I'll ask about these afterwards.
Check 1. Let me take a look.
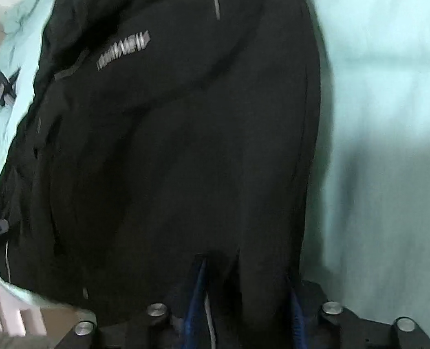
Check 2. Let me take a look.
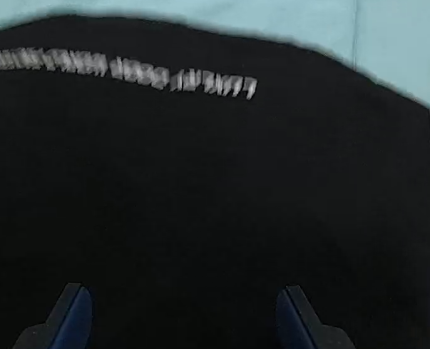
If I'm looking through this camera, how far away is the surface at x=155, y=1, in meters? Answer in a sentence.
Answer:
From the viewpoint of this photo, the surface at x=155, y=1 is 0.336m away.
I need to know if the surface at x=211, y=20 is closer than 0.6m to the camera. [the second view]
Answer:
Yes.
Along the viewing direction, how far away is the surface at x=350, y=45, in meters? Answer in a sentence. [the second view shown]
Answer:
The surface at x=350, y=45 sits 0.291m from the camera.
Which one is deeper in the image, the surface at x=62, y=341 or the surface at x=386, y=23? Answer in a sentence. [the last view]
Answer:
Out of the surface at x=386, y=23 and the surface at x=62, y=341, the one further from the camera is the surface at x=386, y=23.
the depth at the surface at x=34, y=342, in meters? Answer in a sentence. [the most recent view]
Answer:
Along the camera's viewing axis, the surface at x=34, y=342 is 0.079m out.
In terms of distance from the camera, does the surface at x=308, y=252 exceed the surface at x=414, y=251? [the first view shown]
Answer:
Yes.
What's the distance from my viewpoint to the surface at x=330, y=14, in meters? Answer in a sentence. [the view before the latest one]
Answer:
In camera coordinates, the surface at x=330, y=14 has a depth of 0.160m.
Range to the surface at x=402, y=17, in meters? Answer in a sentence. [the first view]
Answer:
The range from the camera to the surface at x=402, y=17 is 0.120m.
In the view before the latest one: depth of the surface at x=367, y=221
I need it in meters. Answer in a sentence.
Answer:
The z-distance from the camera to the surface at x=367, y=221 is 0.137m.
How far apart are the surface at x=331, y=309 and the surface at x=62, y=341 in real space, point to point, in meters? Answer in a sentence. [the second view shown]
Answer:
The actual distance between the surface at x=331, y=309 and the surface at x=62, y=341 is close to 0.116m.
